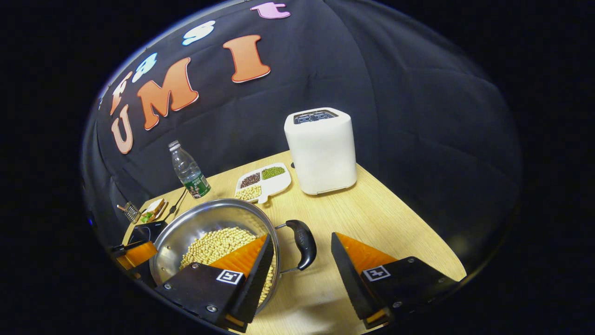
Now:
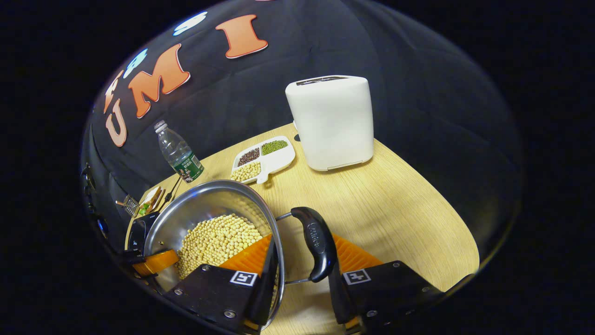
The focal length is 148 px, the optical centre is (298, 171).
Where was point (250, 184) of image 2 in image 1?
[252, 203]
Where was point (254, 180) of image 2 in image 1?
[256, 200]
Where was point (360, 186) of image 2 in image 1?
[344, 207]
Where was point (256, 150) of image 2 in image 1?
[257, 175]
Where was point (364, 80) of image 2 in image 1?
[348, 118]
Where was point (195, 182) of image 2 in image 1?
[202, 198]
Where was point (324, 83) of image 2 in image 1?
[315, 122]
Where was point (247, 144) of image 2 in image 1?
[249, 168]
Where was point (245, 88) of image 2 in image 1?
[248, 114]
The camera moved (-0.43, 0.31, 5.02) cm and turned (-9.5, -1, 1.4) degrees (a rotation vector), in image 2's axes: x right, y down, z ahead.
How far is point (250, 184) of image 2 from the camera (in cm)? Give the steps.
In image 1: (252, 203)
Lens distortion: too large to triangulate
Estimated depth: about 27.2 cm
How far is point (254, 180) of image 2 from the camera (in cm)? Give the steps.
In image 1: (256, 200)
Lens distortion: small
Corrected for the turn = (256, 200) rotated by (9.5, 1, -1.4) degrees = (260, 176)
Disparity in x = 260 - 254 = 6 px, too small to triangulate
Estimated depth: about 26.9 cm
